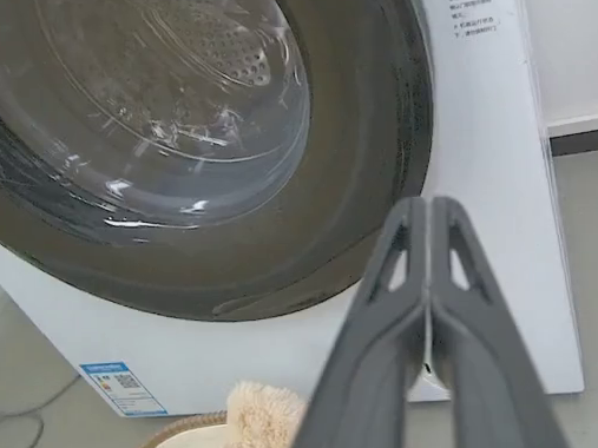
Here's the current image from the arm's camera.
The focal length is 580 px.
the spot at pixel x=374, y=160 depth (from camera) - 428 mm
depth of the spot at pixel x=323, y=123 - 433 mm
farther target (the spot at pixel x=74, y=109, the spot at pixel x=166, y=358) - The spot at pixel x=166, y=358
